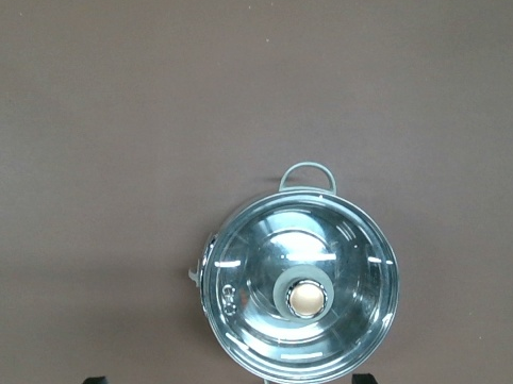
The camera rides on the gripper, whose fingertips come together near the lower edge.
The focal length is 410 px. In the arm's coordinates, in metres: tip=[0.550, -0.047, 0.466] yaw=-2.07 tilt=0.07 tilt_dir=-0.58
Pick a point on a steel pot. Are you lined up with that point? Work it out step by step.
Steel pot: at (296, 279)
Spot straight below the gripper: (246, 261)
Error right in the picture ≈ 0.058 m
Error up in the picture ≈ -0.007 m
Picture right, in the arm's axes = (cos(yaw), sin(yaw)) = (cos(-2.07), sin(-2.07)) = (-0.479, -0.878)
Picture up, in the arm's axes = (-sin(yaw), cos(yaw)) = (0.878, -0.479)
Move = error right × picture right + error up × picture up = 0.058 × (-0.479, -0.878) + (-0.007) × (0.878, -0.479) = (-0.034, -0.048) m
Target = tip + move = (0.550, -0.047) + (-0.034, -0.048) = (0.516, -0.095) m
Distance to move = √((-0.034)² + (-0.048)²) = 0.059 m
Lined up (within 0.02 m)? 0.059 ≥ 0.02, so no
